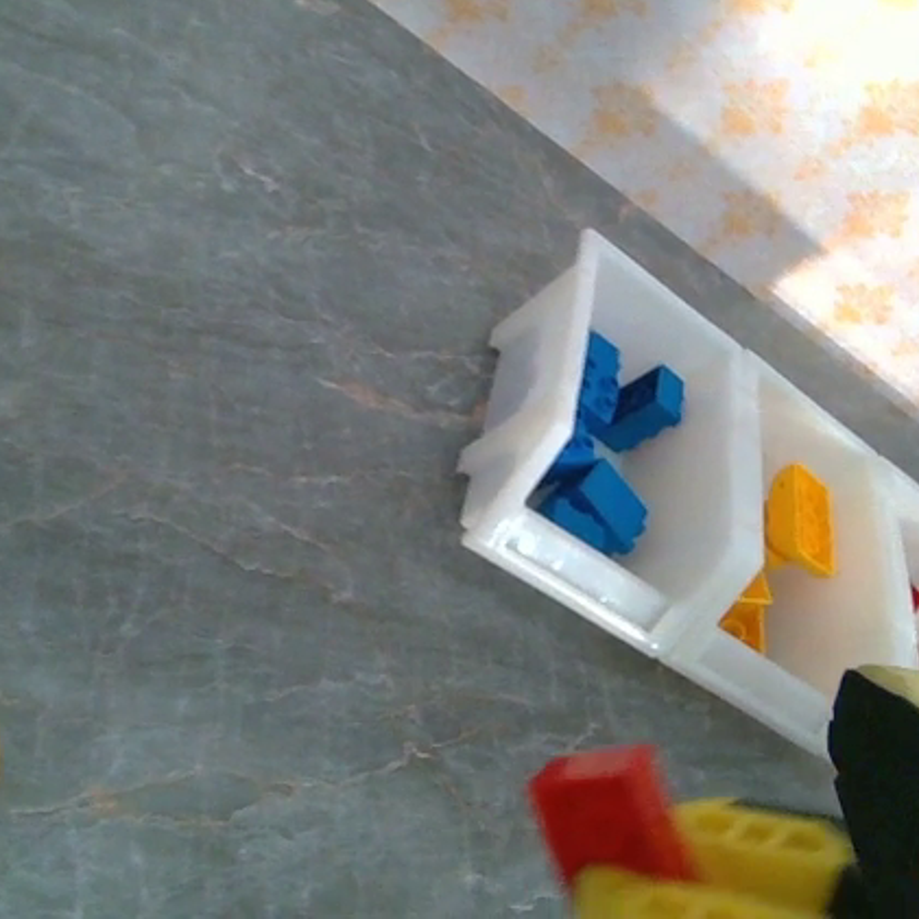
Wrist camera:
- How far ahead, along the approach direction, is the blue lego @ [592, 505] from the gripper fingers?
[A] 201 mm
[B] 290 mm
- B
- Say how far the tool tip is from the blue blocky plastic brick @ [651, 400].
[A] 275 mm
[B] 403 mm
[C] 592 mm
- B
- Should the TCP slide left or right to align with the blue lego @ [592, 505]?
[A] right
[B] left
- A
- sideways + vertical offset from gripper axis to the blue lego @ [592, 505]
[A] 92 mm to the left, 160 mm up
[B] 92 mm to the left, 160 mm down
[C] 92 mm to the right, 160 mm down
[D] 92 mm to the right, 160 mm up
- C
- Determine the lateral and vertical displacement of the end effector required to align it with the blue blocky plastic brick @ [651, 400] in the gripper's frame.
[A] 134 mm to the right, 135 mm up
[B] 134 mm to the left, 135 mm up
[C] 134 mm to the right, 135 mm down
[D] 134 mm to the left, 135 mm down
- C
